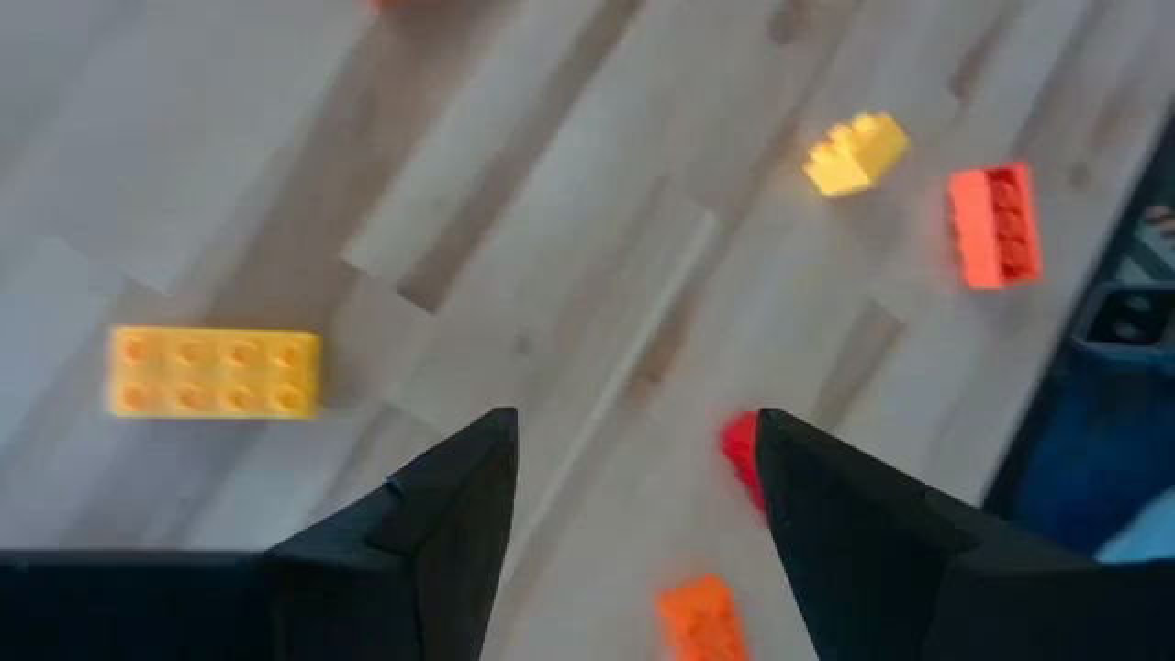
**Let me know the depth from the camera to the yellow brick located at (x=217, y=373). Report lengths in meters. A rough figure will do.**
0.21 m

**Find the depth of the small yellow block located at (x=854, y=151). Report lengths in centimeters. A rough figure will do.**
28 cm

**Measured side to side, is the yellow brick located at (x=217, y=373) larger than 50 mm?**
no

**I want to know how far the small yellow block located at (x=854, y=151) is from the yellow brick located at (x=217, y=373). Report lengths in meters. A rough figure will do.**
0.28 m

